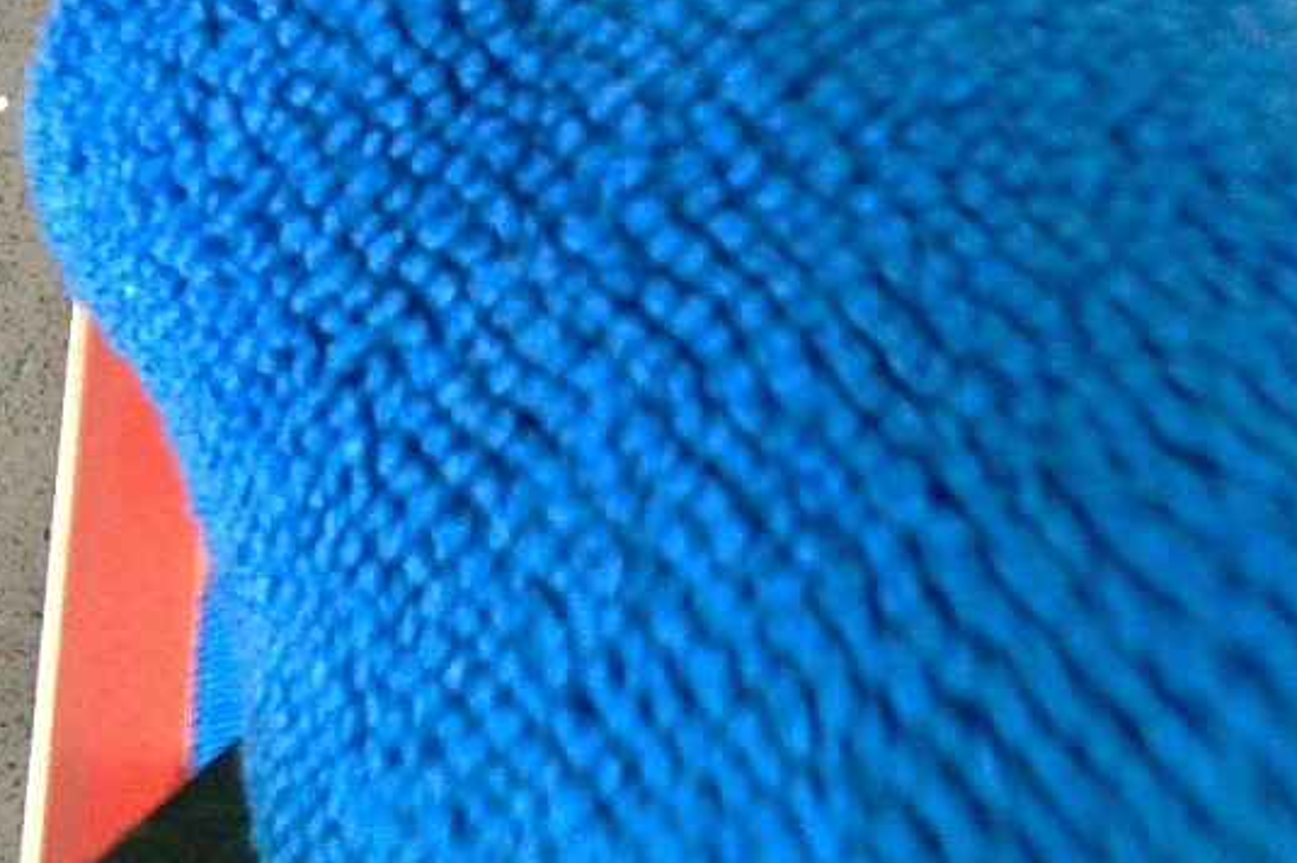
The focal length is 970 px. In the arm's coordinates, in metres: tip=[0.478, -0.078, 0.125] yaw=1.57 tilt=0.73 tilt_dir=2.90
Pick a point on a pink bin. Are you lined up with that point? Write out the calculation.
Pink bin: pixel (112, 544)
Spot straight below the gripper: (682, 528)
Offset right in the picture: about -0.092 m
Offset up in the picture: about -0.011 m
Picture right, in the arm's axes = (cos(yaw), sin(yaw)) = (cos(1.57), sin(1.57)) = (0.001, 1.000)
Picture up, in the arm's axes = (-sin(yaw), cos(yaw)) = (-1.000, 0.001)
Move = offset right * picture right + offset up * picture up = -0.092 * (0.001, 1.000) + (-0.011) * (-1.000, 0.001) = (0.011, -0.092) m
Target = tip + move = (0.478, -0.078) + (0.011, -0.092) = (0.489, -0.170) m
Distance to move = sqrt(0.011^2 + (-0.092)^2) = 0.093 m
Lined up (within 0.02 m)? 0.093 >= 0.02, so no
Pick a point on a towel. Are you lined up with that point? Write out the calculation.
Towel: pixel (752, 326)
Spot straight below the gripper: (682, 528)
Offset right in the picture: about -0.009 m, after correcting for the viewing angle (in raw pixels, the point is right of the landing spot)
Offset up in the picture: about 0.014 m
Picture right, in the arm's axes = (cos(yaw), sin(yaw)) = (cos(1.57), sin(1.57)) = (0.001, 1.000)
Picture up, in the arm's axes = (-sin(yaw), cos(yaw)) = (-1.000, 0.001)
Move = offset right * picture right + offset up * picture up = -0.009 * (0.001, 1.000) + 0.014 * (-1.000, 0.001) = (-0.014, -0.009) m
Target = tip + move = (0.478, -0.078) + (-0.014, -0.009) = (0.464, -0.087) m
Distance to move = sqrt((-0.014)^2 + (-0.009)^2) = 0.017 m
Lined up (within 0.02 m)? 0.017 < 0.02, so yes
